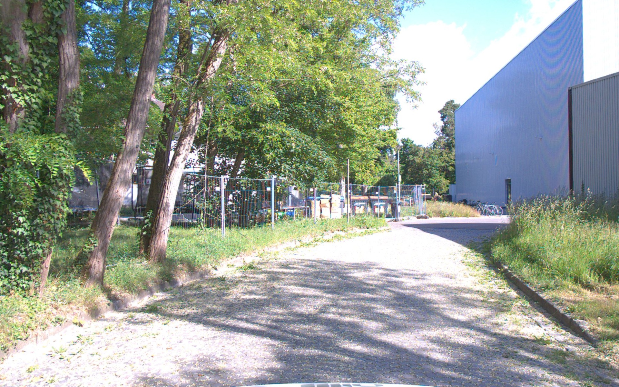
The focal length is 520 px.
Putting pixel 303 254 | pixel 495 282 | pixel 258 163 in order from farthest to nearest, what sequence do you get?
pixel 258 163, pixel 303 254, pixel 495 282

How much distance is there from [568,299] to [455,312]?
1.74m

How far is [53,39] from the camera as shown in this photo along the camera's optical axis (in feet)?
18.4

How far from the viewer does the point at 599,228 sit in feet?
32.4

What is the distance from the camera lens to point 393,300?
774cm

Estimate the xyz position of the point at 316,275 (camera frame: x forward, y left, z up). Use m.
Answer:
(10.10, -0.04, -1.57)

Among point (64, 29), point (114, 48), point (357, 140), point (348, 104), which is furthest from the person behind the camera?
point (357, 140)

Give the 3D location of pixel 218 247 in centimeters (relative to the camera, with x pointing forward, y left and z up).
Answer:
(1200, 222, -125)

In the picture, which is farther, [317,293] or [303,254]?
[303,254]

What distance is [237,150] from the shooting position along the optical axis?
62.4ft

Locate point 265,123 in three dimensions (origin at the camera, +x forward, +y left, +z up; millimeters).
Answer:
(19413, 1815, 2373)

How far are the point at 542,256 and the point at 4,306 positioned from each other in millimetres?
8549

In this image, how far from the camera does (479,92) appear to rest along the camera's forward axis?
6680 cm

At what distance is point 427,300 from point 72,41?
5.70m

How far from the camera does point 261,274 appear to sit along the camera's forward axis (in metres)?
10.4

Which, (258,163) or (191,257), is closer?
(191,257)

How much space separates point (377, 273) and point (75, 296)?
5.58 metres

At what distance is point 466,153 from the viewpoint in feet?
248

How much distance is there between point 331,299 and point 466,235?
43.4 feet

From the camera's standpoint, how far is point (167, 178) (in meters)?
9.48

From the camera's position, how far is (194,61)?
967 centimetres

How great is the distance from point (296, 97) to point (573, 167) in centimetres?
1200

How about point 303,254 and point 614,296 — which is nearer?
point 614,296
